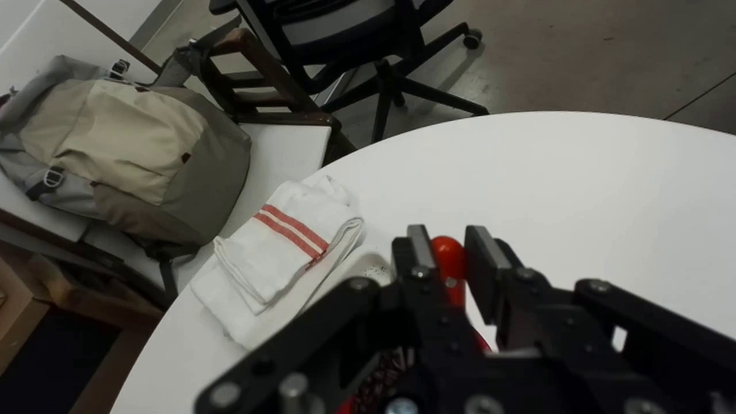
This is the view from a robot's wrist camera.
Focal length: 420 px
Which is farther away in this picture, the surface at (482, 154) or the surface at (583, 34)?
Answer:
surface at (583, 34)
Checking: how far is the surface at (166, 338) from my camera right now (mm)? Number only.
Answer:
569
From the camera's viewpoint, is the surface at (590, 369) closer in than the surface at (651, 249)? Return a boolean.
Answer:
true
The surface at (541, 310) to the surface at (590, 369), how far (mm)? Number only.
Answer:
21
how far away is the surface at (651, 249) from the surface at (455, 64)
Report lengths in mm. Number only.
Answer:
1374
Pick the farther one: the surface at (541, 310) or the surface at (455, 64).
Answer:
surface at (455, 64)
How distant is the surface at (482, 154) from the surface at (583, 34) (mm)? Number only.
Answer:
1239
